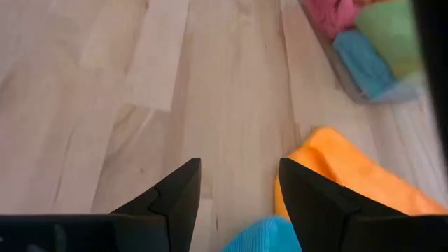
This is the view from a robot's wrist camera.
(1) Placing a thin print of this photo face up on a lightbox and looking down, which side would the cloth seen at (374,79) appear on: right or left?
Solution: right
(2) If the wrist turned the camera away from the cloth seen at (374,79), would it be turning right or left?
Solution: left
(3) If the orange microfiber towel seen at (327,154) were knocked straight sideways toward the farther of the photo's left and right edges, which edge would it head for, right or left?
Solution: left
